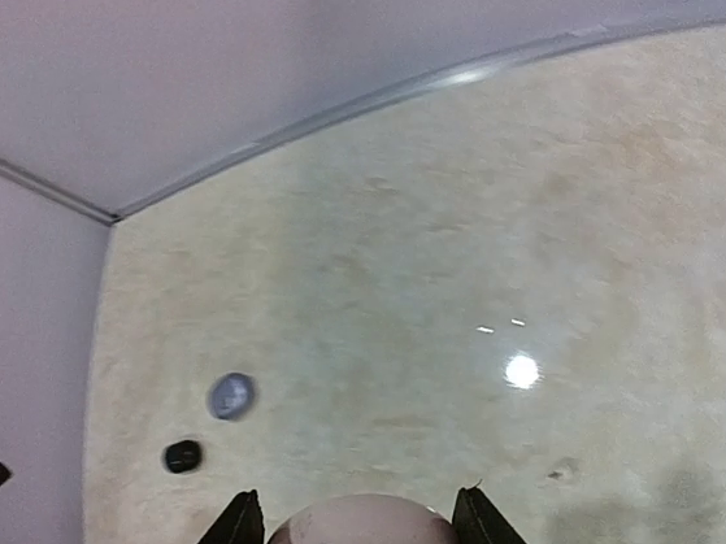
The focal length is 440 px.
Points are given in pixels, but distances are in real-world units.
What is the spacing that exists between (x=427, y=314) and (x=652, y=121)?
29.6 cm

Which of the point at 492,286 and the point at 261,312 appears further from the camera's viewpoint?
the point at 261,312

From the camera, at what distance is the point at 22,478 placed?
0.553 metres

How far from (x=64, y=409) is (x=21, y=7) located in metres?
0.678

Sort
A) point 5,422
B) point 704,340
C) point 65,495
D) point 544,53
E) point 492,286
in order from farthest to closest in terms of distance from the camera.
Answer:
1. point 65,495
2. point 5,422
3. point 544,53
4. point 492,286
5. point 704,340

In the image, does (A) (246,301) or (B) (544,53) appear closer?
(B) (544,53)

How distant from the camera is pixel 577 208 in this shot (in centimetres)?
36.8

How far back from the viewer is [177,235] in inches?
24.67

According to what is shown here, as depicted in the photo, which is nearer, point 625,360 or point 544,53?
point 625,360

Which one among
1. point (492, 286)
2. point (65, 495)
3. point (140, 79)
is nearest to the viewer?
point (492, 286)

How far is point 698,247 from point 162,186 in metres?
0.755

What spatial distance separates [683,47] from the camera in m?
0.351

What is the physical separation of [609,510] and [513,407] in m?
0.123

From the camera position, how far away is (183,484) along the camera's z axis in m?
0.482

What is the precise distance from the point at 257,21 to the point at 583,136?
37.4 centimetres

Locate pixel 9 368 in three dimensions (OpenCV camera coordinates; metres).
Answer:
(-0.622, 0.165, 0.593)

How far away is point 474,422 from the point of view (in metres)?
0.355

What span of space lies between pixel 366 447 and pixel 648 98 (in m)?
0.444

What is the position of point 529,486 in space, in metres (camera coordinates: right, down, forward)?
(0.137, 0.174, 0.316)

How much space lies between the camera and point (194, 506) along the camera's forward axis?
18.29 inches

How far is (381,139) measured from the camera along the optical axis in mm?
496

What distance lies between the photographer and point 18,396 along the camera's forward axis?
59.5cm

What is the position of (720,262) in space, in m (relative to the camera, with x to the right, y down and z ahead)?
(0.303, -0.010, 0.291)
